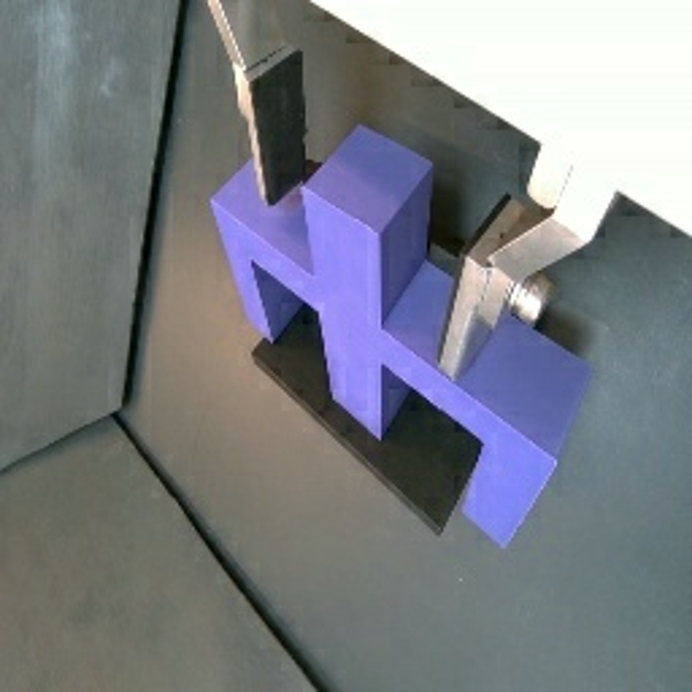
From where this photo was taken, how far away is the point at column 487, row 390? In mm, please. 133 mm.
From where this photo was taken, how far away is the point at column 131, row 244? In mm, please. 320 mm.
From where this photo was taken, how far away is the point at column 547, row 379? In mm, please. 133 mm.
